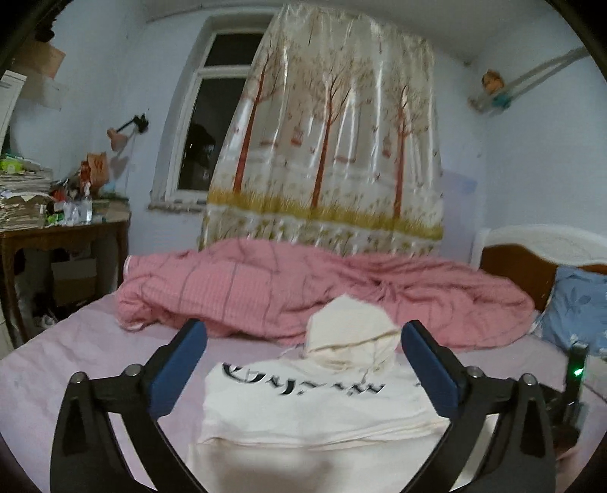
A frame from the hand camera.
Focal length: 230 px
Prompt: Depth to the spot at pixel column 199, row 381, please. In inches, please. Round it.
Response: 15in

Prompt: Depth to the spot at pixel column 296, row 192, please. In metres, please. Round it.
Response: 1.21m

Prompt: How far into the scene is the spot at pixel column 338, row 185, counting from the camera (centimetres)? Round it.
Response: 114cm

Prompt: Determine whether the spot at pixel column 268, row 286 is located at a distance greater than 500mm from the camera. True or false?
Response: True

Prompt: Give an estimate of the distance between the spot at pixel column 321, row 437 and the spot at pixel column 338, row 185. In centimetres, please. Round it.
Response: 108cm

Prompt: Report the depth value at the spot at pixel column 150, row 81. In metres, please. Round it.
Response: 1.01m

